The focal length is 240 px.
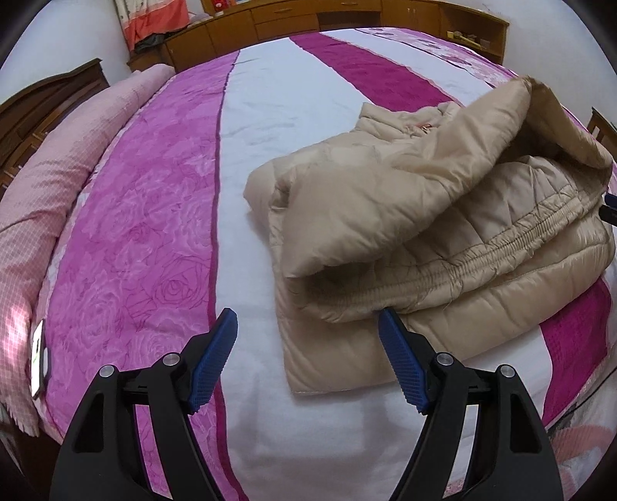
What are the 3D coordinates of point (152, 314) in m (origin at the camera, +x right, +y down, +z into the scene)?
(-0.165, 0.066, 0.210)

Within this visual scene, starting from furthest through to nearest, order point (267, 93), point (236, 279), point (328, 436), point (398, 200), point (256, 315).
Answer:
point (267, 93) → point (236, 279) → point (256, 315) → point (328, 436) → point (398, 200)

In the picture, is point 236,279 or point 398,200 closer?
point 398,200

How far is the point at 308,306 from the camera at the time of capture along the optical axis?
0.118 metres

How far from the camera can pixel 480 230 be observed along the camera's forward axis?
4.20 inches

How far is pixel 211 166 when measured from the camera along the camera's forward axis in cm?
32.8

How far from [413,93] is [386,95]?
60 millimetres

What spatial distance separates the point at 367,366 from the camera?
12.6 cm

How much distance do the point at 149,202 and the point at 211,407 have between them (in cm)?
31.8

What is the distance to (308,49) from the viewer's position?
649mm

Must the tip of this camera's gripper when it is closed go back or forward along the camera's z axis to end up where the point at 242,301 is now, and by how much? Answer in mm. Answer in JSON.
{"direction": "forward", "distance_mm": 73}

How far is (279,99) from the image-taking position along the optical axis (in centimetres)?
40.4

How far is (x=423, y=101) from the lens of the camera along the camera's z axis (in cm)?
34.2

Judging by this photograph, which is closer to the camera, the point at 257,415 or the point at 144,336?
the point at 257,415

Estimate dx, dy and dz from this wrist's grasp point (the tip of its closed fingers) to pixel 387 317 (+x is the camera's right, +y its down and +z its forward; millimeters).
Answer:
(37, -5, -28)

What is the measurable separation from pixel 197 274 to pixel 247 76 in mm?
639

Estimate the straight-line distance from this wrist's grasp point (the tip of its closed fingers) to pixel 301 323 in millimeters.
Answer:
13

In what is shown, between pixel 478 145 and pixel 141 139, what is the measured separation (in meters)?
0.705

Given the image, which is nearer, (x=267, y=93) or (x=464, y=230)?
(x=464, y=230)

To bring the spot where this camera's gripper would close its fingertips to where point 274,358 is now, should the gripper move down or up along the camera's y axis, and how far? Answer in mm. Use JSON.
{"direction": "down", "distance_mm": 48}

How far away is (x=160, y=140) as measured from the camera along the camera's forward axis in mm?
430

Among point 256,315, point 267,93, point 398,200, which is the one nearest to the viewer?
point 398,200

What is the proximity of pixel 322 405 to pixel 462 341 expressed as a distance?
0.351 ft

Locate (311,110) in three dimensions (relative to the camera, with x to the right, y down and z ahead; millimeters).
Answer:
(8, -247, 361)

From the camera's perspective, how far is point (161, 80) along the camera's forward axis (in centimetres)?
86.9

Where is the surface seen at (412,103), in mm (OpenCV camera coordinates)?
(193, -272, 340)

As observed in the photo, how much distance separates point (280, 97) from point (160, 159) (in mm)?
271
